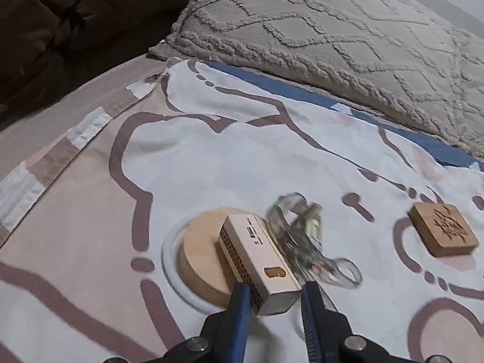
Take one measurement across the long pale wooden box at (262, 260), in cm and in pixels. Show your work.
Actual size ≈ 2.5 cm
Edge pixels: (235, 276), (279, 251)
Apparent size = √((279 - 235)² + (276 - 251)²) = 51 px
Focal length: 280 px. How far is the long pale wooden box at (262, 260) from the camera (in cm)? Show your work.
Distance from the camera = focal length × actual size / apparent size = 280 × 2.5 / 51 = 13.7 cm
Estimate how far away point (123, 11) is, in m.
0.276
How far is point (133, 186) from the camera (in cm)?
18.1
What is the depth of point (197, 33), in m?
0.425
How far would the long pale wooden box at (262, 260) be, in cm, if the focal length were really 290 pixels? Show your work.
Distance from the camera = focal length × actual size / apparent size = 290 × 2.5 / 51 = 14.2 cm
